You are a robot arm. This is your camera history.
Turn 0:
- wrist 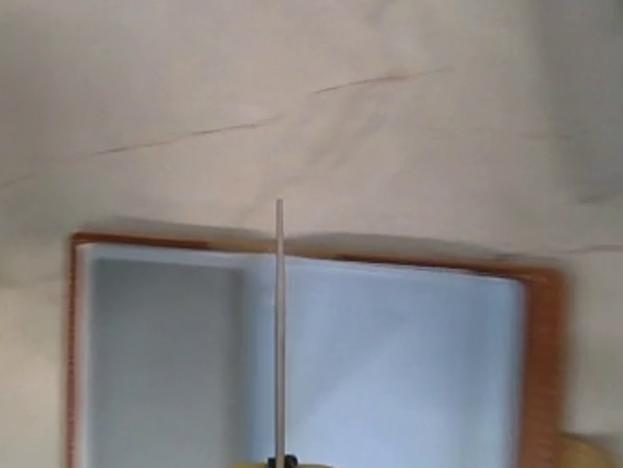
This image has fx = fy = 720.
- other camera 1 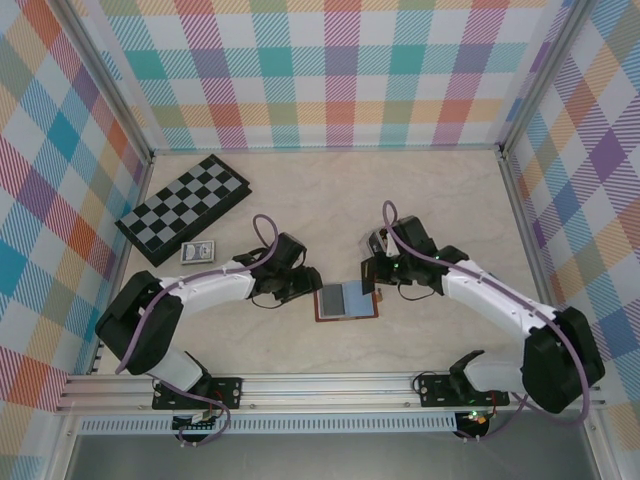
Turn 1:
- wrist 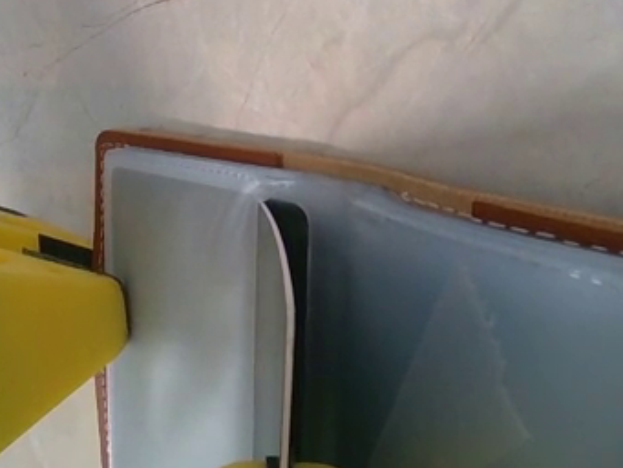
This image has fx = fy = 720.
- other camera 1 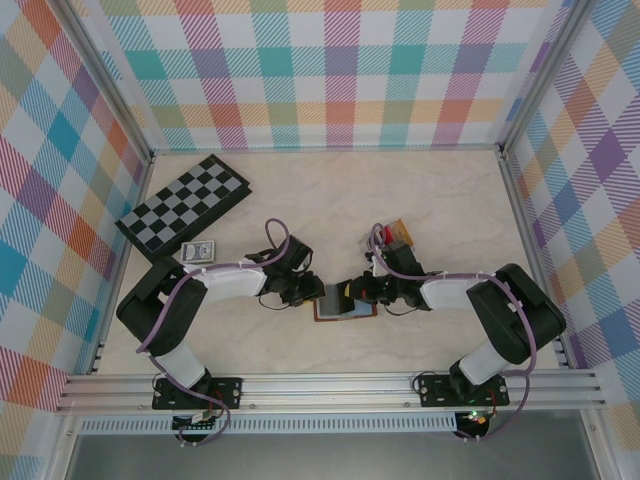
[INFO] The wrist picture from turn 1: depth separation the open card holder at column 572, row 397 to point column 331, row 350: 2.9 centimeters
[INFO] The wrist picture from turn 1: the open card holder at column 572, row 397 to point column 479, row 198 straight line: 2.6 centimeters
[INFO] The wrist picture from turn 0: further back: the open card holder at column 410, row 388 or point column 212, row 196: point column 212, row 196
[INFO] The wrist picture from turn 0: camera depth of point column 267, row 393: 20.0 centimeters
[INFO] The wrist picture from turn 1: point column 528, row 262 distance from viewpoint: 8.3 centimeters
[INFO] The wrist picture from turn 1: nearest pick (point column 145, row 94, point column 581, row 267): point column 581, row 267
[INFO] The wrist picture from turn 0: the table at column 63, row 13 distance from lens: 24.2 centimeters
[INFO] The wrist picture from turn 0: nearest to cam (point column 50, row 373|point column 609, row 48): point column 609, row 48
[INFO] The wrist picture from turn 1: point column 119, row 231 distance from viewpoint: 14.6 centimeters
